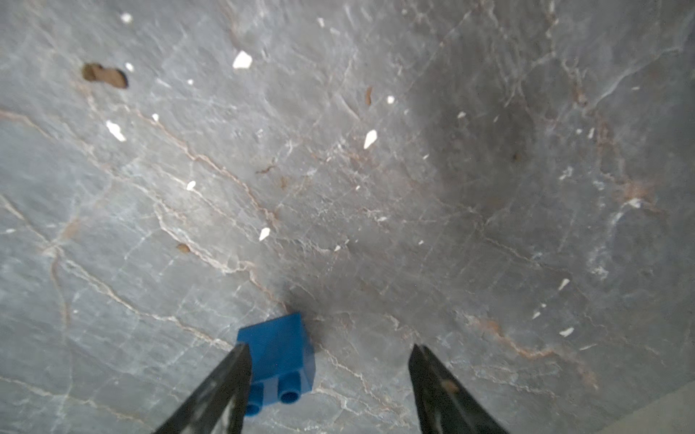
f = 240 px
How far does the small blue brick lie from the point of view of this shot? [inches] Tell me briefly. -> 4 inches from the camera.
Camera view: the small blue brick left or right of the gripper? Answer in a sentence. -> For the small blue brick, it's left.
